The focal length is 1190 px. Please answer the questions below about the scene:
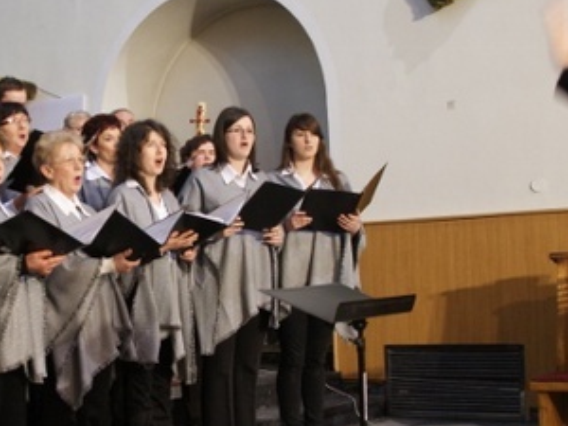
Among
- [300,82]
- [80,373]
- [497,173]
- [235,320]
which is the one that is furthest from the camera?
[300,82]

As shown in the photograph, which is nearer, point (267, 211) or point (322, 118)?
point (267, 211)

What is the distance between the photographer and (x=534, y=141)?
24.5ft

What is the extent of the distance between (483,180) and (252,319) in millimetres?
3030

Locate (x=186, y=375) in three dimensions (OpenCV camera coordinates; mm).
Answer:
(-388, 647, 4741)

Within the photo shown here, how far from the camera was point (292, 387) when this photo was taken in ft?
17.7

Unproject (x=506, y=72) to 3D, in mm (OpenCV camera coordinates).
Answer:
(1349, -861, 7509)

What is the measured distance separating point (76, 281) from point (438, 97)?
166 inches

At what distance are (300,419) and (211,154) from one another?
4.42 ft

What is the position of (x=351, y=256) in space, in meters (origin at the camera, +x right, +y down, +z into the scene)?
(0.31, 0.20, 5.64)

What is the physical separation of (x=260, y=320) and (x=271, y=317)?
12cm

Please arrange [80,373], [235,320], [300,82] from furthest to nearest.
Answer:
[300,82] > [235,320] > [80,373]

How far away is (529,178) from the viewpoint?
749 cm

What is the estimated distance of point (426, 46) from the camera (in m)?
7.76

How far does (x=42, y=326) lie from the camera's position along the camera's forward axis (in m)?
3.82

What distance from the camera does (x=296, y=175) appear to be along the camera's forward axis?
18.3ft

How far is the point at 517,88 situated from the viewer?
7480 millimetres

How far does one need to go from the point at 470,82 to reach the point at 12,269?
4.56 metres

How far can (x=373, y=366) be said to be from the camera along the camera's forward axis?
26.4 ft

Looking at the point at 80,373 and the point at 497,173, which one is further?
the point at 497,173

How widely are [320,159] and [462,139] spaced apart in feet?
7.51

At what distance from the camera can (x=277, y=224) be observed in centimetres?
483
